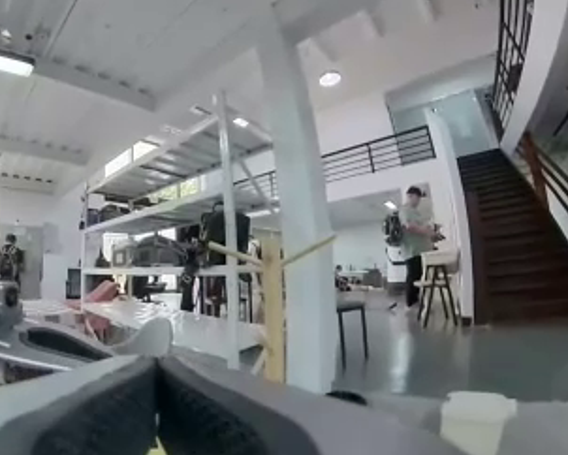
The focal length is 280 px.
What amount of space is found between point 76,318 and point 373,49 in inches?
296.55

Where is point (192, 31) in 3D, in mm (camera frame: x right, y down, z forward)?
(-627, -1652, 2001)

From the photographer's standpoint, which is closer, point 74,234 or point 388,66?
point 74,234

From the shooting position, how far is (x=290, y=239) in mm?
1801

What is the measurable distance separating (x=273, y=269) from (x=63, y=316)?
1619 mm

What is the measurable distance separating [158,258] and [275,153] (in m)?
1.146

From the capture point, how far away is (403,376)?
74.86 inches

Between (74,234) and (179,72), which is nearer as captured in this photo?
(179,72)

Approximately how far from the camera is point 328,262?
1844mm

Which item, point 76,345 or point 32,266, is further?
point 32,266

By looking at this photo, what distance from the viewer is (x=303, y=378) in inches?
66.39

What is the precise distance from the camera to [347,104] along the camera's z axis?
809.2cm

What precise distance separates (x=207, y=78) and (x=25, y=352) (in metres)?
2.647

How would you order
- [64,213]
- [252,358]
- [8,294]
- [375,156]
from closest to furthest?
[8,294] → [252,358] → [64,213] → [375,156]

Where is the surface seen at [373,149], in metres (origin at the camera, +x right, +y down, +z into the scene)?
(2.395, -1.973, 7.760)

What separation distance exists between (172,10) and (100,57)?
0.836 m

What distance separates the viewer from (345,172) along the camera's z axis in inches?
316.55

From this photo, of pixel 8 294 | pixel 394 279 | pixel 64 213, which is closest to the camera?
pixel 8 294

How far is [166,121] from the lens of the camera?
285.1 centimetres

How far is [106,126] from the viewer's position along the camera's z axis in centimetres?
307.3

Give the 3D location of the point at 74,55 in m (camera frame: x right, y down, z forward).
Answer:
(-1.704, -1.581, 1.768)

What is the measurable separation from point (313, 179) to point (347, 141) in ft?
22.132

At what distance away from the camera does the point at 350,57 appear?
6389 mm
